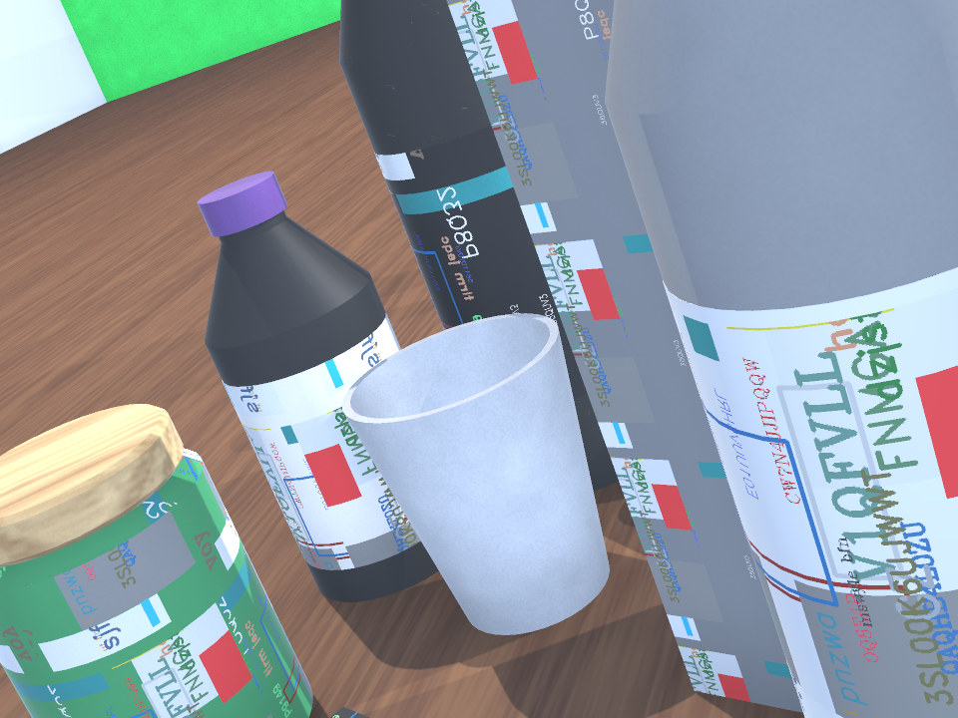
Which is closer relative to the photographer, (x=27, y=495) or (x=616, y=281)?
(x=616, y=281)

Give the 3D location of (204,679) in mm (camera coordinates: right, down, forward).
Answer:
(-82, 96, 388)

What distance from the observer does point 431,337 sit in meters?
0.464

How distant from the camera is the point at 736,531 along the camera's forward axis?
0.332m

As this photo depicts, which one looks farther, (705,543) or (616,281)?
(705,543)

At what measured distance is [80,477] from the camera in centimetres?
37.3

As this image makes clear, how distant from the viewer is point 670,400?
0.325 m

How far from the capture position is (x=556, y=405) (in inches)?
16.33

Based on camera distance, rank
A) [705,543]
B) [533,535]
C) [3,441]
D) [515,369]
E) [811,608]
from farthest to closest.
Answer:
[3,441] > [515,369] > [533,535] > [705,543] > [811,608]

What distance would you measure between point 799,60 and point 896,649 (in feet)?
0.355

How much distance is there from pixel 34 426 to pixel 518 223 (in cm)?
53.7

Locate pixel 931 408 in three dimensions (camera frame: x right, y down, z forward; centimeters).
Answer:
(7.4, 0.8, 21.1)

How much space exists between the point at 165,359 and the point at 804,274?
2.558 feet

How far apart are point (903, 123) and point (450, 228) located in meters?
0.295

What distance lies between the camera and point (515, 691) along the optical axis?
1.336ft

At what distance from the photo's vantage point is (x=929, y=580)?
224 millimetres

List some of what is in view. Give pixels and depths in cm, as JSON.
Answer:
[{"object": "bottle", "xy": [296, 384], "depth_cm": 46.4}]

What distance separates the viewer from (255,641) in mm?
405
